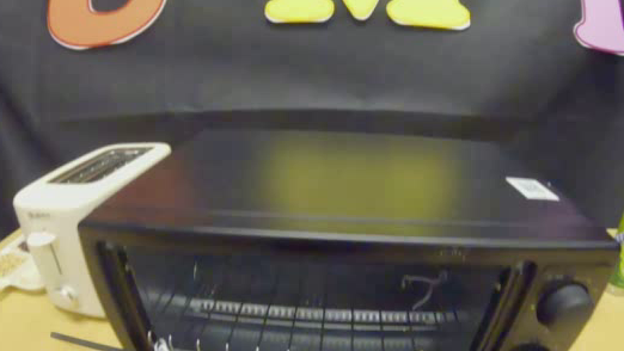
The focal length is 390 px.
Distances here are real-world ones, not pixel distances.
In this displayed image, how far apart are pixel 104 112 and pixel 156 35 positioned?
18.7 centimetres

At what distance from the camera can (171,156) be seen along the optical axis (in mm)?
328

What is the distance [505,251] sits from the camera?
0.573 ft

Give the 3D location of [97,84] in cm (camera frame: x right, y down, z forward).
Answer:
(-39.7, -20.6, 61.8)

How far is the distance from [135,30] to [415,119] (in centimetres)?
53.1

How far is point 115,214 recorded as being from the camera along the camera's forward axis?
21.4 centimetres

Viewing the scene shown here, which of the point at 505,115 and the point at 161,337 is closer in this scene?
the point at 161,337

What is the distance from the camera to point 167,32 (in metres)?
0.604

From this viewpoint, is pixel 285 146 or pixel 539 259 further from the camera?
pixel 285 146

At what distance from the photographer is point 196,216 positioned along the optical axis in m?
0.212

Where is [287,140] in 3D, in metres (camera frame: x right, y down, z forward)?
(-0.024, -0.041, 0.383)

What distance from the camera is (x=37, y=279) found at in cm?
38.7

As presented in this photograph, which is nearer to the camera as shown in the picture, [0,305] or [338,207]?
[338,207]

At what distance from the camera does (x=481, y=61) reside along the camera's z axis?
0.610m

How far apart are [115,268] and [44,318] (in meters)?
0.258

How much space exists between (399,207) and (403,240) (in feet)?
0.139

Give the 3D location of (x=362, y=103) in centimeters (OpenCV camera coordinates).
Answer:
(8.4, -14.1, 63.4)

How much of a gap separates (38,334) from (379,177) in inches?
16.11

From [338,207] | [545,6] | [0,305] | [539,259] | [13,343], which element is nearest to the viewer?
[539,259]

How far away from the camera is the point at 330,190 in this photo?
9.79 inches

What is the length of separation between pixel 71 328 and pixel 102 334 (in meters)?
0.046

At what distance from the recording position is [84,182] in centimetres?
36.0

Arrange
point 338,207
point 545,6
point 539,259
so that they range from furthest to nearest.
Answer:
point 545,6, point 338,207, point 539,259
